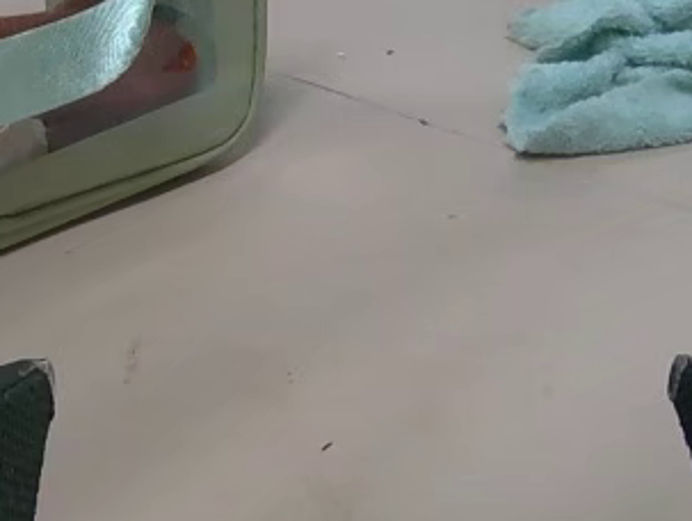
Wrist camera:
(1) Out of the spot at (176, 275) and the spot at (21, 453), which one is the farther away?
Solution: That would be the spot at (176, 275).
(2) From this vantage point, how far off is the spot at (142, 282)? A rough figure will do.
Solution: Estimated at 26 centimeters.
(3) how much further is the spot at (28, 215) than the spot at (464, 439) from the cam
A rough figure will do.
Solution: Around 5 centimeters deeper.
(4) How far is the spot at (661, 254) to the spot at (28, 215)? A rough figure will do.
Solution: approx 20 centimeters
